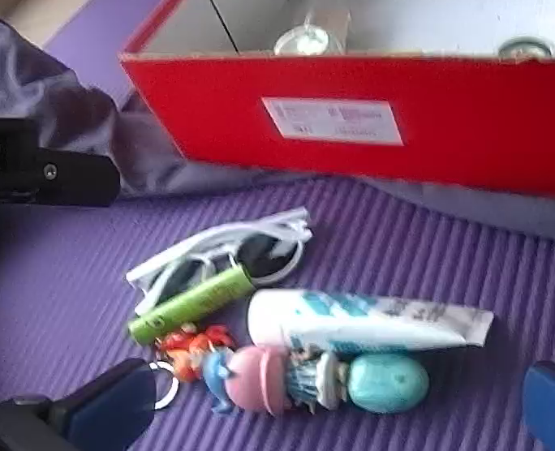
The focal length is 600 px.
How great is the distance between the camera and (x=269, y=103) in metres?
0.361

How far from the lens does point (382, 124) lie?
0.339 meters

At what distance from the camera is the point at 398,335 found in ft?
0.928

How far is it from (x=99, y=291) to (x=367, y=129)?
22.4 centimetres

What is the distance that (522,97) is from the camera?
10.86 inches

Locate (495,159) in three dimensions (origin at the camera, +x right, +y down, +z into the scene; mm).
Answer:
(123, -38, 325)

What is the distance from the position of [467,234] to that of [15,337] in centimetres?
33.6

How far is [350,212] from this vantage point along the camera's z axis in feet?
1.272

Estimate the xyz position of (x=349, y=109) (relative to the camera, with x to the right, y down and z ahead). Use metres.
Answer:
(0.040, -0.066, 0.338)

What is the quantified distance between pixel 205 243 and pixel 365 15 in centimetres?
25.7

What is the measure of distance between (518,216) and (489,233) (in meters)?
0.020

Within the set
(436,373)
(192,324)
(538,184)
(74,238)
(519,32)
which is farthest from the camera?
(74,238)

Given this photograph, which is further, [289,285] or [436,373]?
[289,285]

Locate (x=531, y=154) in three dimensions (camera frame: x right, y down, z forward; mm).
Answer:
(138, -39, 310)

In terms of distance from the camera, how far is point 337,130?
14.15 inches

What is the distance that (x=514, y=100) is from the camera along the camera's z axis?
280 millimetres

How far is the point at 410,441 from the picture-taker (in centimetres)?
28.1

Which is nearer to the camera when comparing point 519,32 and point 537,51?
point 537,51

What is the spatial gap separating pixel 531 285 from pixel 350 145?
138 millimetres

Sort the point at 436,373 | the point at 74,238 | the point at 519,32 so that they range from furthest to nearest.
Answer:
the point at 74,238 > the point at 519,32 > the point at 436,373

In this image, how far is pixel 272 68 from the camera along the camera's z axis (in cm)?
33.1

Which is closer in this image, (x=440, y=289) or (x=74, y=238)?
(x=440, y=289)

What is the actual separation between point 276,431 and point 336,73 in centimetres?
19.4
